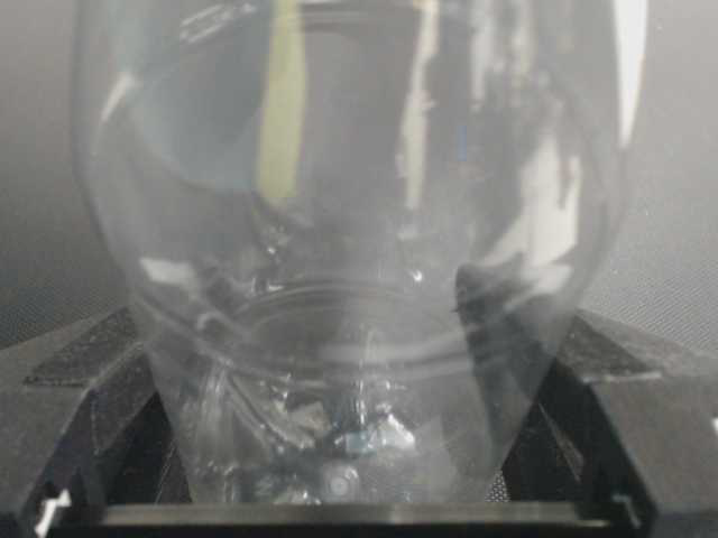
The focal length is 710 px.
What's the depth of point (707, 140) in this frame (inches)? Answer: About 11.3 in.
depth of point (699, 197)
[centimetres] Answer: About 27.1 cm.
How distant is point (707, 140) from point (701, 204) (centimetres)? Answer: About 3.4 cm.
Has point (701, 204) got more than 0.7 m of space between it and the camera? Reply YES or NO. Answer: NO.
